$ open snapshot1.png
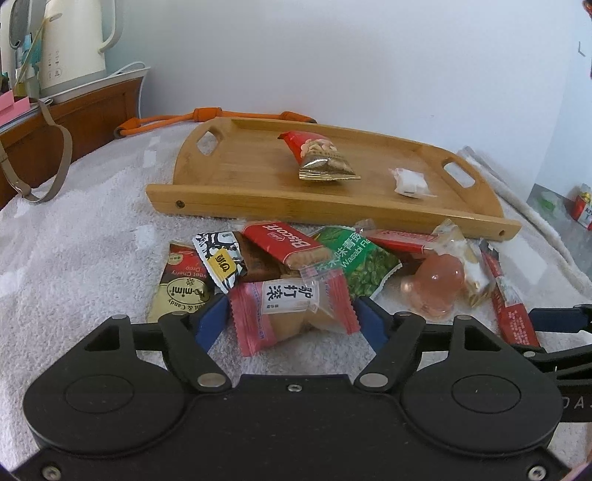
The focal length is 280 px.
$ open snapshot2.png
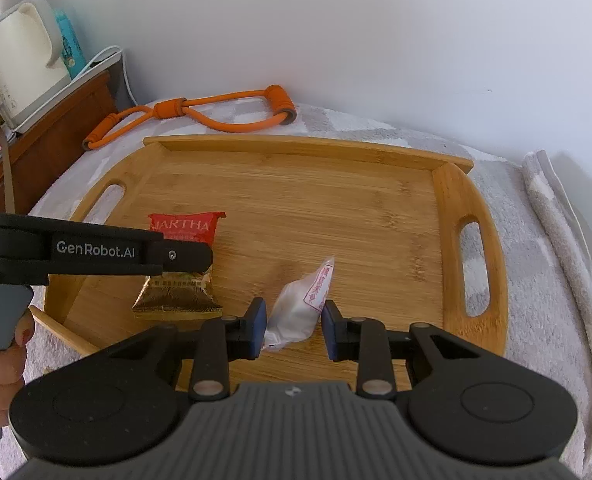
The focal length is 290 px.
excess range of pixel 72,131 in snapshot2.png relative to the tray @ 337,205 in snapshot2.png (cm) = 18.9
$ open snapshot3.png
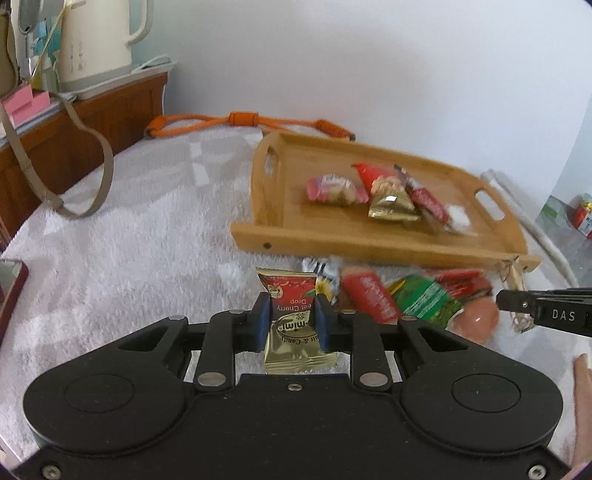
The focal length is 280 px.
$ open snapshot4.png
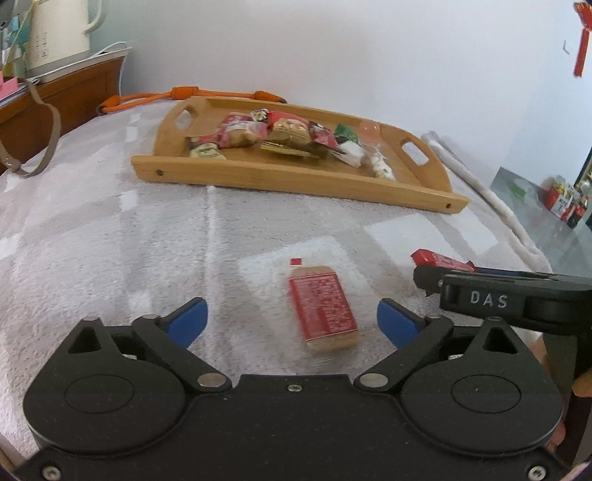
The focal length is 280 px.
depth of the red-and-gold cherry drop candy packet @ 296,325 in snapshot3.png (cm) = 14.4
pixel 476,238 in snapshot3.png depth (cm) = 30.2
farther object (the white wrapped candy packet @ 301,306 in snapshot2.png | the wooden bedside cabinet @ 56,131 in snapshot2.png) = wooden bedside cabinet
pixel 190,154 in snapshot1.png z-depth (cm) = 25.2
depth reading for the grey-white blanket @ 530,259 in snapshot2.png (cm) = 20.2
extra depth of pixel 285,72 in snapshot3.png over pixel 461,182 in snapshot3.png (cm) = 12.1
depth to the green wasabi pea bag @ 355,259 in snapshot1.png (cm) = 17.5
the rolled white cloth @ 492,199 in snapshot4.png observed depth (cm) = 38.0
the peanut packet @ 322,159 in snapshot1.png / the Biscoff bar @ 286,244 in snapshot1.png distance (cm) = 12.4
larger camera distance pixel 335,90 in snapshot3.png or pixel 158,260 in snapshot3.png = pixel 335,90 in snapshot3.png
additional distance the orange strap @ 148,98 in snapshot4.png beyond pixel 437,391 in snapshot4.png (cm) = 41.7
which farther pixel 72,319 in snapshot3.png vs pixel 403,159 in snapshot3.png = pixel 403,159 in snapshot3.png
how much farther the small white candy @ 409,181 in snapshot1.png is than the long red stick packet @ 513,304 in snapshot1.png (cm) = 11.7
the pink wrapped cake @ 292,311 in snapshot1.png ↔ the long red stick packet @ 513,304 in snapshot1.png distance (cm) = 16.8
